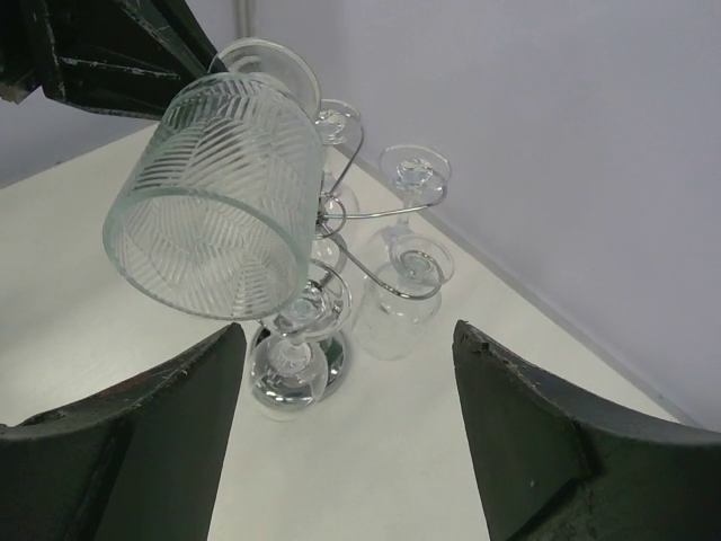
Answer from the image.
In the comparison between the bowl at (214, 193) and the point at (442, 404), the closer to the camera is the bowl at (214, 193).
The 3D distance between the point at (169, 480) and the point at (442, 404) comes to 60 centimeters.
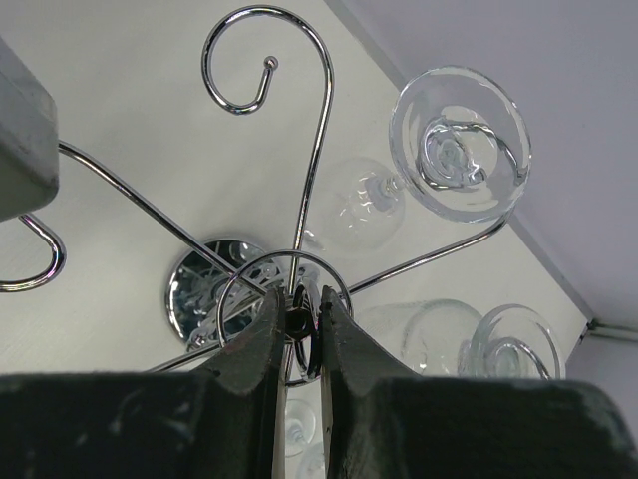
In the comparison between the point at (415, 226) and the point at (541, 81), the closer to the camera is the point at (541, 81).
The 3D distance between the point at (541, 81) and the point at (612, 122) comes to 9 centimeters.
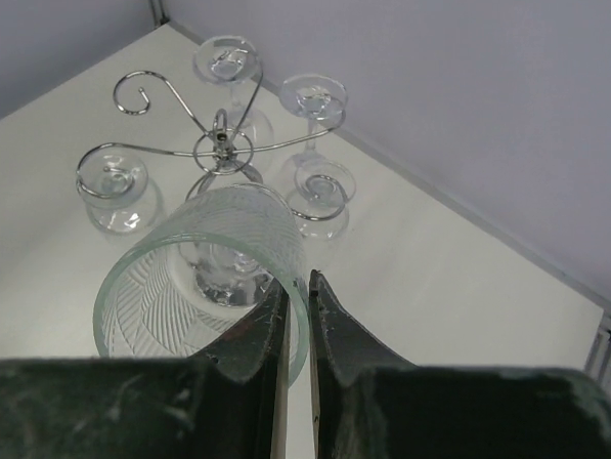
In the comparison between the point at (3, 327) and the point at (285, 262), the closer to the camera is the point at (285, 262).
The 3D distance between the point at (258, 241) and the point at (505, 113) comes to 59 centimeters.
